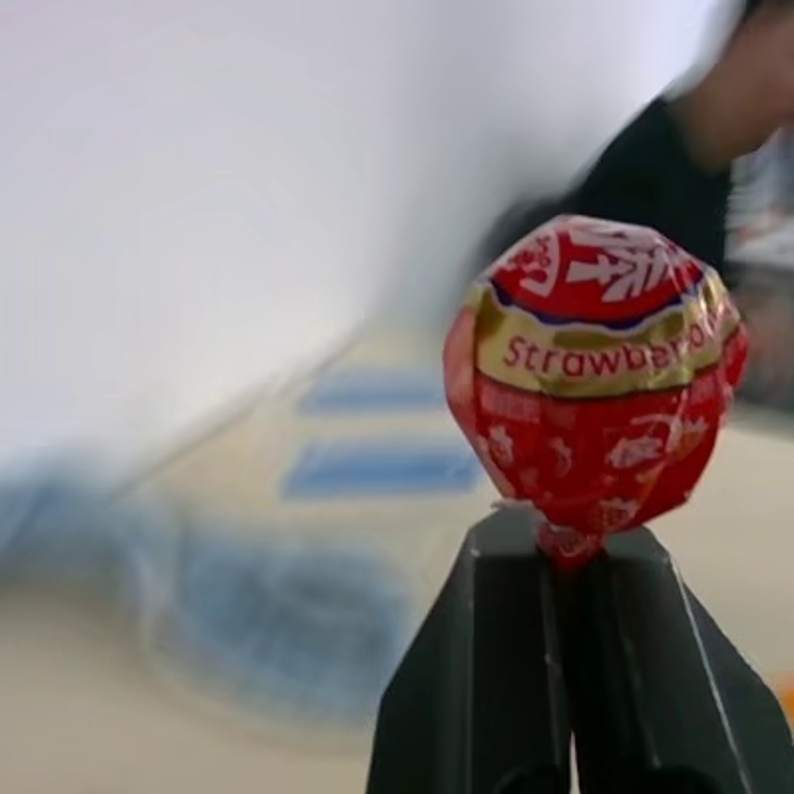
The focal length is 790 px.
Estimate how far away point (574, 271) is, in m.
0.071
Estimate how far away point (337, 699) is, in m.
0.423
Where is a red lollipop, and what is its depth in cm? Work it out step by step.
Position in the image: (595, 353)
Edge pixels: (522, 241), (681, 503)
Size in pixels = √((681 - 522)² + (503 - 241)²) = 306 px
Real size ≈ 2.9 cm
Depth = focal length × real size / size in pixels = 790 × 2.9 / 306 = 7.5 cm
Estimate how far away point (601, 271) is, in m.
0.070
